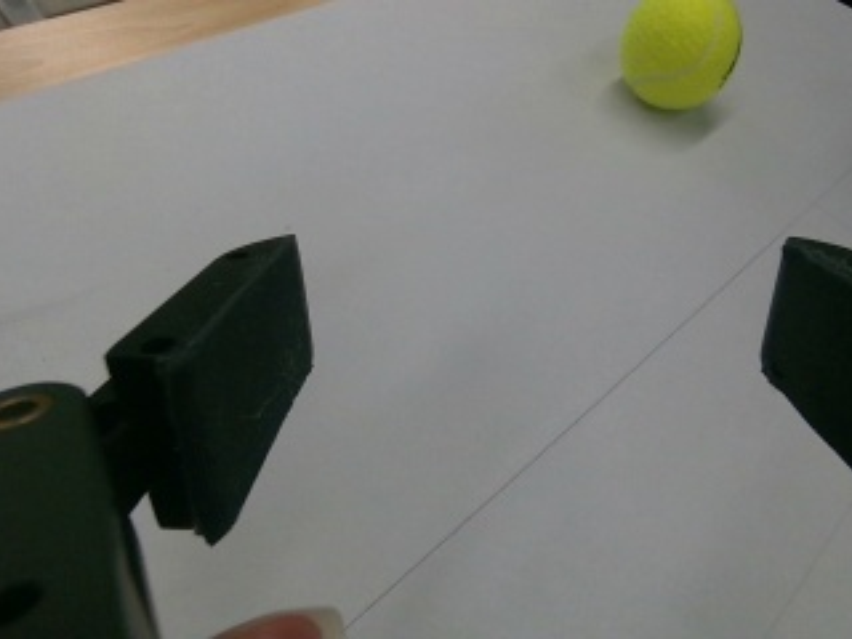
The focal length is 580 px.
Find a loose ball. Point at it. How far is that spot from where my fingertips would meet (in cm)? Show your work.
Where the fingertips would meet: at (526, 294), depth: about 10.8 cm
Loose ball: at (680, 51), depth: about 30.1 cm
Forward = object depth - fingertip depth = 30.1 - 10.8 = 19.3 cm
Right of the fingertips: about 8.9 cm
Down from the fingertips: about -13.5 cm
Distance = sqrt(forward^2 + right^2 + down^2) = sqrt(19.3^2 + 8.9^2 + (-13.5)^2) = 25.2 cm
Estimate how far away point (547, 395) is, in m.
0.223
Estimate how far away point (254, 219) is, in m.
0.255
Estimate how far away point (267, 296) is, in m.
0.087
